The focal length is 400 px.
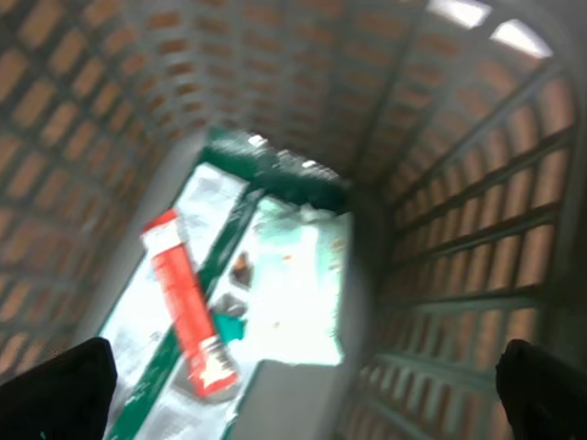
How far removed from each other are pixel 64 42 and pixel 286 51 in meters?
0.129

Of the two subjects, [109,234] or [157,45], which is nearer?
[157,45]

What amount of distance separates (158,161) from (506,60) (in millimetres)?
286

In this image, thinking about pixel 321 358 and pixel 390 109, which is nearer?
pixel 390 109

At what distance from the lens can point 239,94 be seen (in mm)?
324

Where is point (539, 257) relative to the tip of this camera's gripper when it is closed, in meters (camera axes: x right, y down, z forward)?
(0.105, -0.018, 0.073)

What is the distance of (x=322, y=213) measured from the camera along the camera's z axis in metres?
0.361

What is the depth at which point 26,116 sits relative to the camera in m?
0.217

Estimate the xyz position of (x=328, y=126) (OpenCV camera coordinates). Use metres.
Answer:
(0.028, -0.074, 0.316)

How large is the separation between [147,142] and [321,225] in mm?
163

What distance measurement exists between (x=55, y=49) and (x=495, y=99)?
0.239m

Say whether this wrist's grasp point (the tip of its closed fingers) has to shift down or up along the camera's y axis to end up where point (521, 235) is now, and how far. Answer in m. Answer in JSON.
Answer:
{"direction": "up", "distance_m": 0.027}

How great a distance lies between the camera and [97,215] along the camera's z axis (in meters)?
0.312

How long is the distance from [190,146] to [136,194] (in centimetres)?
6.7

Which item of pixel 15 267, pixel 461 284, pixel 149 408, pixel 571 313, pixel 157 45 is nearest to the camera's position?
pixel 571 313

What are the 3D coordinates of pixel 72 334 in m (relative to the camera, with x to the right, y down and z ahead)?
(-0.189, 0.098, 0.342)

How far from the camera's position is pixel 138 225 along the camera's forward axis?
14.09 inches

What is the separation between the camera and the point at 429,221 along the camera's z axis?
0.949ft

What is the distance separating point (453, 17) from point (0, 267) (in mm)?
289

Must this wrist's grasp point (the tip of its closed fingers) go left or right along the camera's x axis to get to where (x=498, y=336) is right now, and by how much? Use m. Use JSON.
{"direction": "right", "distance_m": 0.093}

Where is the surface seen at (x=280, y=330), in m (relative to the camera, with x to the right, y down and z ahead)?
(-0.011, 0.091, 0.328)

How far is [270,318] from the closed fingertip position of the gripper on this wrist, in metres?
0.240

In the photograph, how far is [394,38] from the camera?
0.218 m

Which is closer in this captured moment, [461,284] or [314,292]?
[461,284]

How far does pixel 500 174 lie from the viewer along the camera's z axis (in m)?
0.212

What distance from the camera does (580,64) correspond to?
0.165 meters

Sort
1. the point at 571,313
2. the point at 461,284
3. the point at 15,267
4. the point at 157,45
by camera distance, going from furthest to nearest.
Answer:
the point at 157,45, the point at 15,267, the point at 461,284, the point at 571,313
